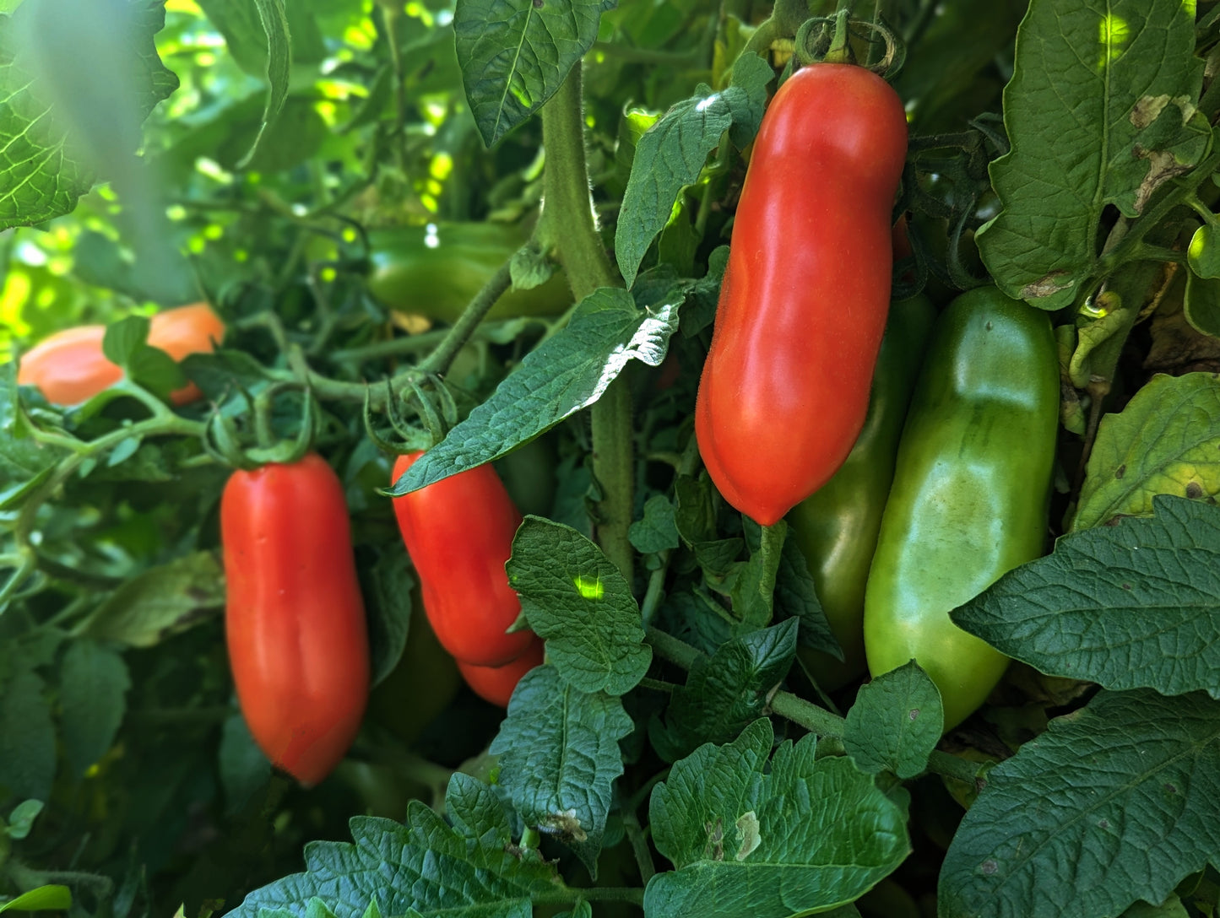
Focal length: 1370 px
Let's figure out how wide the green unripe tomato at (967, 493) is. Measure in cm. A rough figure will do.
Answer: Something like 4 cm.
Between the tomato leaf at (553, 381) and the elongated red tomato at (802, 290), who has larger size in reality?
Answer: the elongated red tomato
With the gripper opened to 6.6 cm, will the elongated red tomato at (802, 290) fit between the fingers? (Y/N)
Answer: Y
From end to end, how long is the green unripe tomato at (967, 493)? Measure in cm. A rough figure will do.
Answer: 11 cm or so.
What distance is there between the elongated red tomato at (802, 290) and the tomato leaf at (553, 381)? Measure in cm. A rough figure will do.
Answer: Looks like 7 cm.
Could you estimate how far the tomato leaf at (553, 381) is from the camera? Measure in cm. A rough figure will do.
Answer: Roughly 36 cm from the viewpoint.
